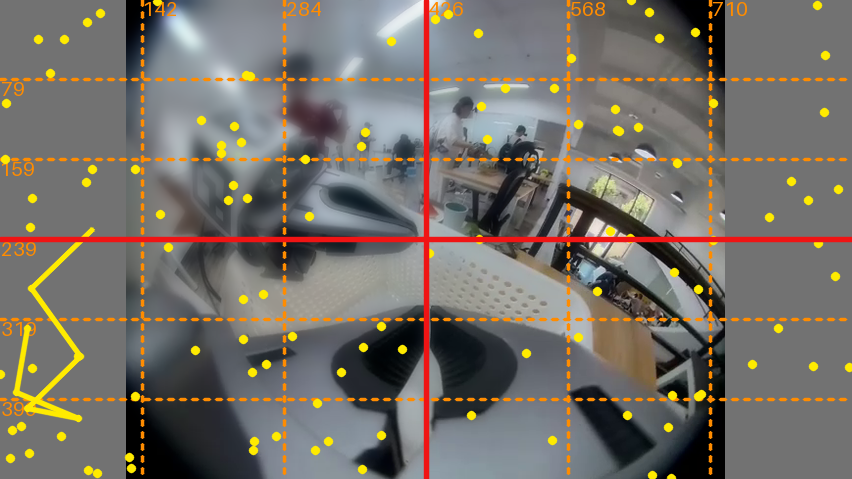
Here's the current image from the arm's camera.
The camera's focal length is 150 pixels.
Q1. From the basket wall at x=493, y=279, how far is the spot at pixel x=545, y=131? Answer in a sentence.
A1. I'd say 5515 millimeters.

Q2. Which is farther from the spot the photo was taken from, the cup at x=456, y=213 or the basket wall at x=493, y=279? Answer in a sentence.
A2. The cup is the farther one.

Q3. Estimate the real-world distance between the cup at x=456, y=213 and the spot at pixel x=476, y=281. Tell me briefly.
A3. Approximately 316 millimeters.

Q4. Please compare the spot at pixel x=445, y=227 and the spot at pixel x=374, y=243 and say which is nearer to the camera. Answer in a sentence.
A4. Pretty sure it's the spot at pixel x=374, y=243.

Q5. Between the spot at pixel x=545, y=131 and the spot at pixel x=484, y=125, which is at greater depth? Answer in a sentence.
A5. I think the spot at pixel x=484, y=125.

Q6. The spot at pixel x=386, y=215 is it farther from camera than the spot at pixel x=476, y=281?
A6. no

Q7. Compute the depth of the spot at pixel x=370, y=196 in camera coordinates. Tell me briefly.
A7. Close to 138 millimeters.

